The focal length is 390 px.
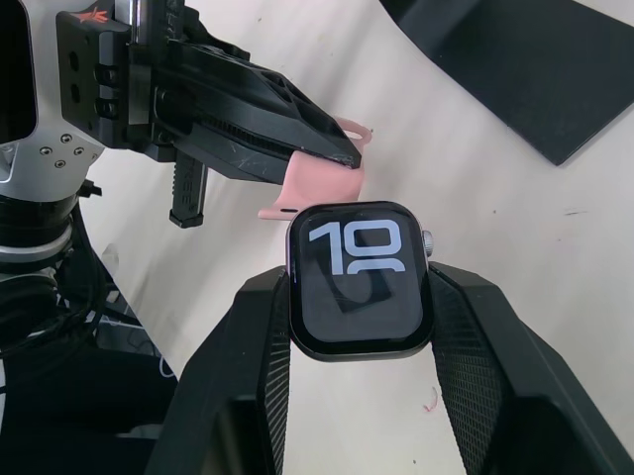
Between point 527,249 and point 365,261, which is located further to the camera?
point 527,249

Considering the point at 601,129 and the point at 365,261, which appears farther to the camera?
the point at 601,129

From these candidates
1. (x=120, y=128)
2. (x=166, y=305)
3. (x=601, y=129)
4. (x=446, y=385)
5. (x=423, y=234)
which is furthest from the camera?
(x=166, y=305)

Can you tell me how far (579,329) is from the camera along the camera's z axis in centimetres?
15.0

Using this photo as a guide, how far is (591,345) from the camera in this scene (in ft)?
0.480

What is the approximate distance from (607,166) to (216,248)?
243 millimetres

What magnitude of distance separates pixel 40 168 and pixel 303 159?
0.508ft

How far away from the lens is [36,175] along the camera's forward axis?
0.631ft

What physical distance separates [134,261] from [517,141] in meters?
0.335

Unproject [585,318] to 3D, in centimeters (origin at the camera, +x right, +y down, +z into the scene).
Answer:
(10.3, 3.1, 15.0)

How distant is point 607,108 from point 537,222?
0.175ft

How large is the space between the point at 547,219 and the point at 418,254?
3.98 inches

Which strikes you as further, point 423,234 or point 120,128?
point 120,128

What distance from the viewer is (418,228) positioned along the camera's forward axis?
0.329ft

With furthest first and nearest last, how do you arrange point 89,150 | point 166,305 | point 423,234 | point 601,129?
point 166,305, point 89,150, point 601,129, point 423,234

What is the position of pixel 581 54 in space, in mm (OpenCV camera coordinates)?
(116, -81, 170)

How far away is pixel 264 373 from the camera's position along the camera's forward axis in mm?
61

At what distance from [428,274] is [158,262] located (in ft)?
0.987

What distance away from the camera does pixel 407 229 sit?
10.0cm

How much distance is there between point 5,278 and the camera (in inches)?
9.34

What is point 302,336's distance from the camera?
92 mm

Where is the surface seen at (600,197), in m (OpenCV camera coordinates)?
(0.113, -0.017, 0.156)

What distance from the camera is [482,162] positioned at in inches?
7.45
